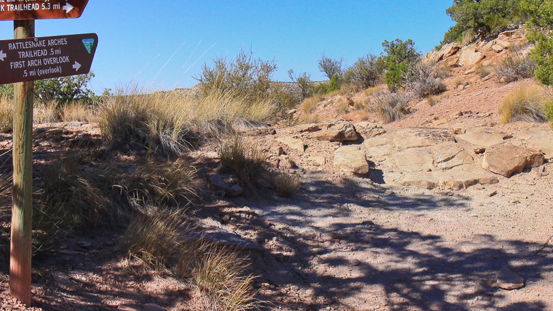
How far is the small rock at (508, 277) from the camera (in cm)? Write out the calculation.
Endpoints: (496, 280), (524, 280)
Actual size ≈ 30.0 cm
Apparent size = 524 − 496 = 28 px
Focal length ≈ 470 px
Distance from the camera = focal length × actual size / apparent size = 470 × 30.0 / 28 = 503.6 cm
